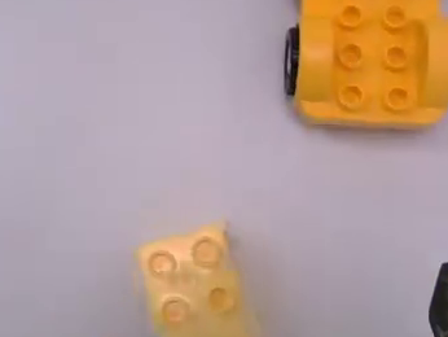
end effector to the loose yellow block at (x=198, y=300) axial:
5.4 centimetres
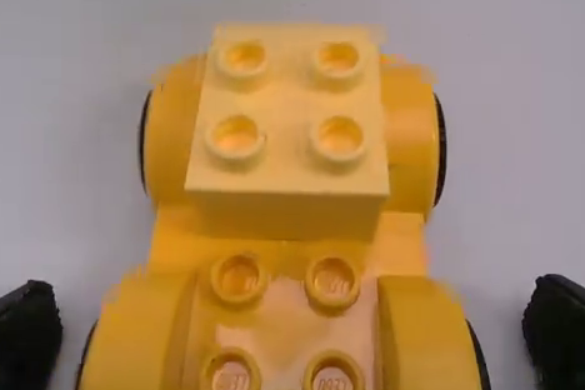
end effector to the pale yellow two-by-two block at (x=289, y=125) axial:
0.5 centimetres
